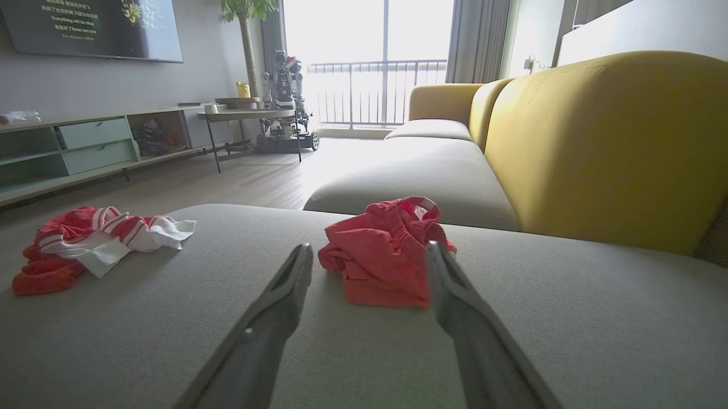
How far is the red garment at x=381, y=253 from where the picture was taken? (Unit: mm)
approximately 285 mm
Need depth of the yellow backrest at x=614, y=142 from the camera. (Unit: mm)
approximately 472 mm
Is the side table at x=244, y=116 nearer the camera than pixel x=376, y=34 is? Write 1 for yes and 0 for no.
1
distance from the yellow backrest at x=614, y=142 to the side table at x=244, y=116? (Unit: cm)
approximately 234.7 cm
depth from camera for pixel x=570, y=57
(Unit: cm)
approximately 126.4 cm
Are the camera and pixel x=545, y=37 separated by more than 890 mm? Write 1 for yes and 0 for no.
1
